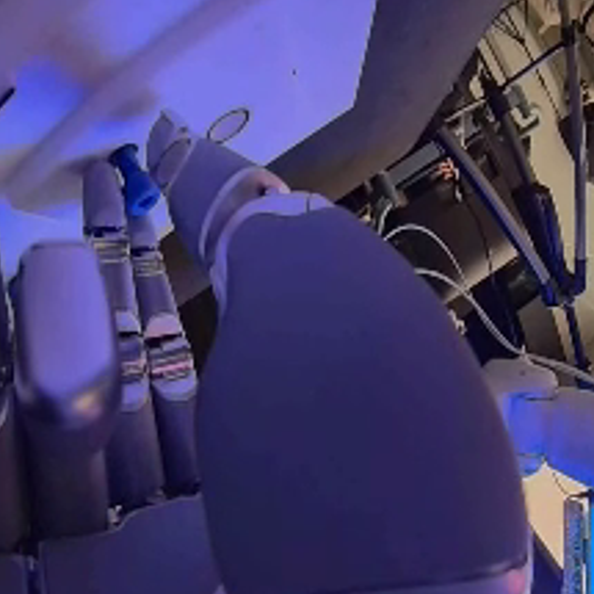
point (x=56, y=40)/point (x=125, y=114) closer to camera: Point (x=56, y=40).
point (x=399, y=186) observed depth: 1.442 meters.
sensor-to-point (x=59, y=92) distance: 0.085 meters.
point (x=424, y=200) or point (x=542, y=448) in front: Point (x=542, y=448).
